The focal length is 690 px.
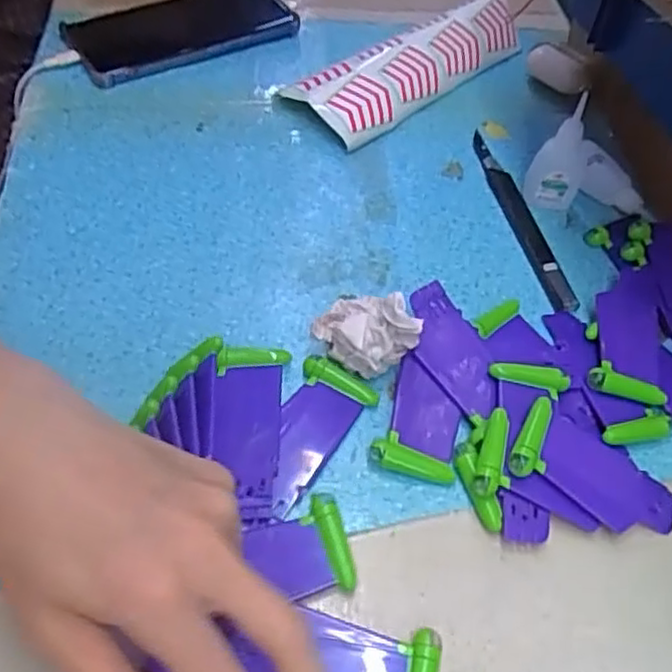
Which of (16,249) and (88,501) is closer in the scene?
(88,501)

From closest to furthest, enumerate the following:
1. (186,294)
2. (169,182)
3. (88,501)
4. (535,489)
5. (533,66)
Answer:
(88,501)
(535,489)
(186,294)
(169,182)
(533,66)

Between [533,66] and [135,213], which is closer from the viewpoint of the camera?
[135,213]

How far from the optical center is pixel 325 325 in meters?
0.366

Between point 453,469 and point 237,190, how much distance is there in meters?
0.227

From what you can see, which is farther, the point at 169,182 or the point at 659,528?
the point at 169,182

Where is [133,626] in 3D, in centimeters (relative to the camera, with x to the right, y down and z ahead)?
(-6.5, 9.3, 24.3)

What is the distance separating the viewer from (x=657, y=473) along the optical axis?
35.2 centimetres

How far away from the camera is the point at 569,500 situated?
33.0 cm

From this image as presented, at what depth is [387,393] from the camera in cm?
37.8

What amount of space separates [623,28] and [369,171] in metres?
0.196

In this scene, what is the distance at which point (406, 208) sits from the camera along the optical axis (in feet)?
1.484

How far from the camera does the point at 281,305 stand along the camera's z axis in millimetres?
404

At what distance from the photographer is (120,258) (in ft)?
1.364

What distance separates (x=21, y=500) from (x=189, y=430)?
9.0 centimetres

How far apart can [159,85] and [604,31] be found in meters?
0.317

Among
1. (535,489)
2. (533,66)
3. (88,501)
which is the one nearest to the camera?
(88,501)

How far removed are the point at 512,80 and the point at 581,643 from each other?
404mm

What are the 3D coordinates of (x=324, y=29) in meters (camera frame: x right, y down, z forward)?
(-0.010, -0.254, 0.560)

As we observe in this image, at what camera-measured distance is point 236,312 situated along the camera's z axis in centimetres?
40.1

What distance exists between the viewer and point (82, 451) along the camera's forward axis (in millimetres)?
262

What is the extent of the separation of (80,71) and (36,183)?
112 mm

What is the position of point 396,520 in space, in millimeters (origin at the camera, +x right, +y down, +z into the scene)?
(30, 87, 339)
